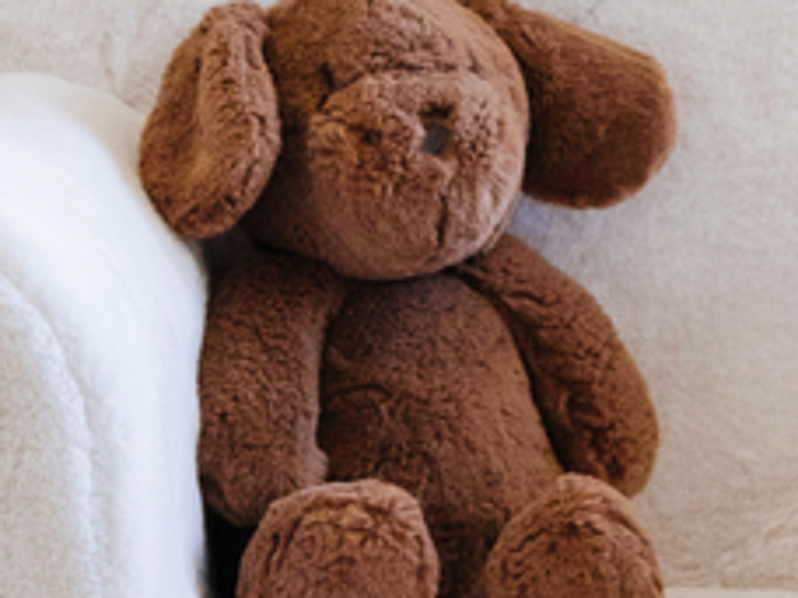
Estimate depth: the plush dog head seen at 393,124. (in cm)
I'd estimate 122.8 cm.

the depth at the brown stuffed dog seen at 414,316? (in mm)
About 1280 mm from the camera.

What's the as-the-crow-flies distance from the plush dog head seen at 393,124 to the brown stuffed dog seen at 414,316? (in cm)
Close to 7.5 cm.

